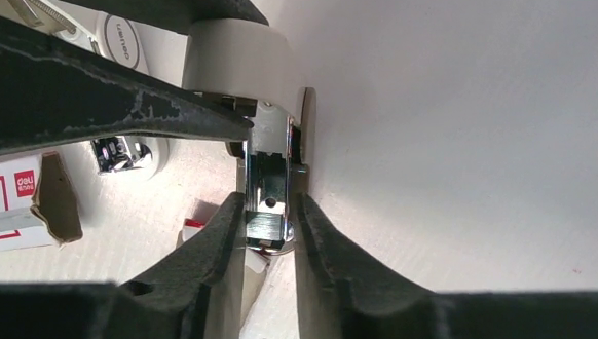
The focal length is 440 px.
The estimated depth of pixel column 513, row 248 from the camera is 16.7 centimeters.
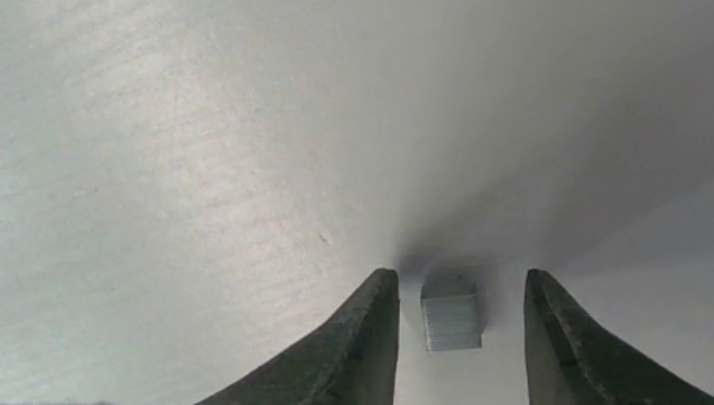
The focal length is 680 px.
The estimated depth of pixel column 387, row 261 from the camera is 15.4 centimeters.
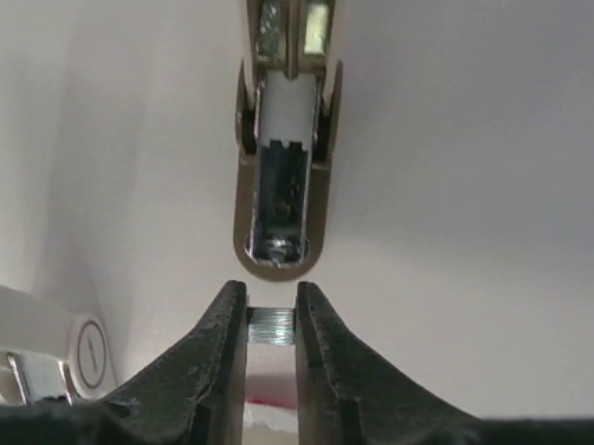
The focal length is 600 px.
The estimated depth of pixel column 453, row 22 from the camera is 17.4 centimeters.
